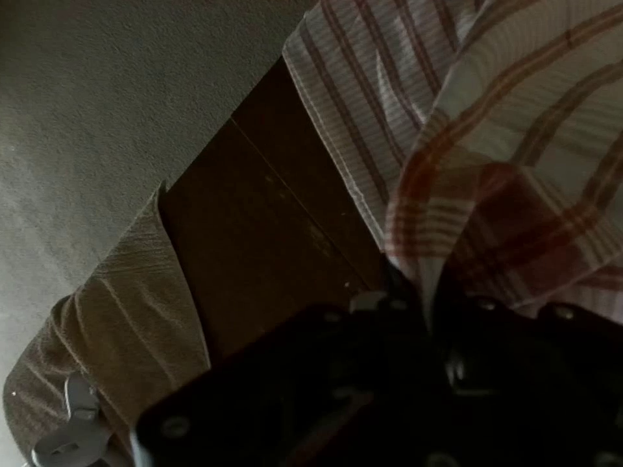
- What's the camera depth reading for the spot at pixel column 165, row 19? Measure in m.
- 1.39 metres.
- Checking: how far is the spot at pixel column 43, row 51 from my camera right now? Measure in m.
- 1.63 metres.
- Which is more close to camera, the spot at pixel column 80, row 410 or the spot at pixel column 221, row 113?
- The spot at pixel column 80, row 410.
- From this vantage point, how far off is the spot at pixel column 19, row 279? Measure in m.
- 2.10 metres.
